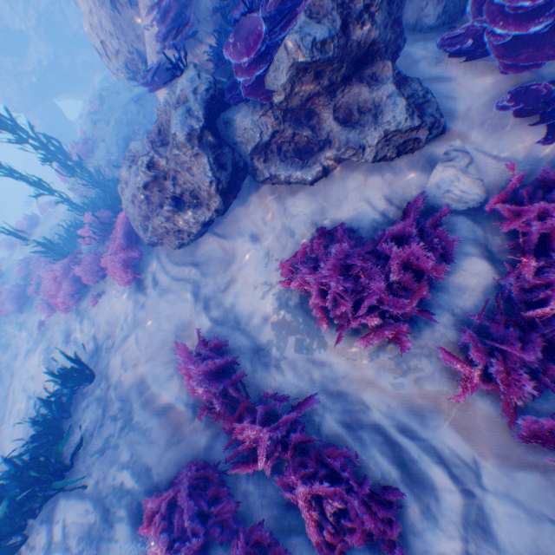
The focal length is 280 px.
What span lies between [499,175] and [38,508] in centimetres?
935

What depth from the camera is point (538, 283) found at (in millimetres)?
3455

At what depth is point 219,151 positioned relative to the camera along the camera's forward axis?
16.7 ft

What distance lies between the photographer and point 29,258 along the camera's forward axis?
500 inches

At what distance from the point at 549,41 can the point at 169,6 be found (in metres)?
6.40

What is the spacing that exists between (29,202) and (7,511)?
32379mm

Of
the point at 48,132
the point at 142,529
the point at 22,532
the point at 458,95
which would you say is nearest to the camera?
the point at 142,529

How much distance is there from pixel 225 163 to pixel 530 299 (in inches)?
202

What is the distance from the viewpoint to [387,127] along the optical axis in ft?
12.9

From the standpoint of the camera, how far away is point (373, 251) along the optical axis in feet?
13.8

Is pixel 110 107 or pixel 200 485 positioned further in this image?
pixel 110 107

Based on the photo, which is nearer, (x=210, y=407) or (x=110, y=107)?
(x=210, y=407)

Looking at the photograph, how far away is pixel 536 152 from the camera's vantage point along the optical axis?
3822 millimetres

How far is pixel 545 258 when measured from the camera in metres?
3.44

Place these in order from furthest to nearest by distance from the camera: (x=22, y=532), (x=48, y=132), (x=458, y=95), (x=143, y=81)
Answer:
(x=48, y=132)
(x=143, y=81)
(x=22, y=532)
(x=458, y=95)

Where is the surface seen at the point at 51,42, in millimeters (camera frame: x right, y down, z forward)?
(-15429, -16081, 18953)

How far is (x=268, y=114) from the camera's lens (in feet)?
15.5

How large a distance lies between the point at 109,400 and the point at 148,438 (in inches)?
59.8

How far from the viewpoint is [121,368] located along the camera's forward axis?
6047mm

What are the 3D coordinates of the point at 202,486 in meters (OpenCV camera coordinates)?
(-1.11, 3.08, 4.10)

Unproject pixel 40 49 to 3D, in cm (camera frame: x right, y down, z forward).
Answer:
(-1601, -1537, 1873)

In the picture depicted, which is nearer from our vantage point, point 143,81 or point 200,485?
point 200,485

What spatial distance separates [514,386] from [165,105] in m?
7.01
